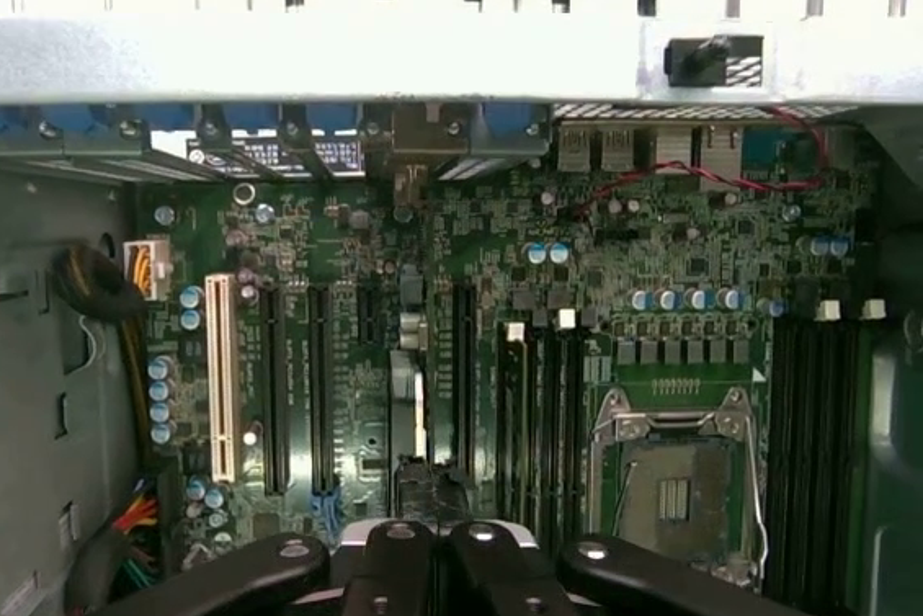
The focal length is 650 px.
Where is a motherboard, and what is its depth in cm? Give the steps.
Pixel: (551, 330)
Endpoints: (149, 361), (854, 355)
Apparent span = √((854 - 149)² + (361 - 355)²) = 705 px
Real span ≈ 30.9 cm
Depth = focal length · real span / apparent span = 650 · 30.9 / 705 = 28.5 cm
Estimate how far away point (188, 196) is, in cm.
26.9
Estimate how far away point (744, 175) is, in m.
0.278
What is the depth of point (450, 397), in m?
0.280
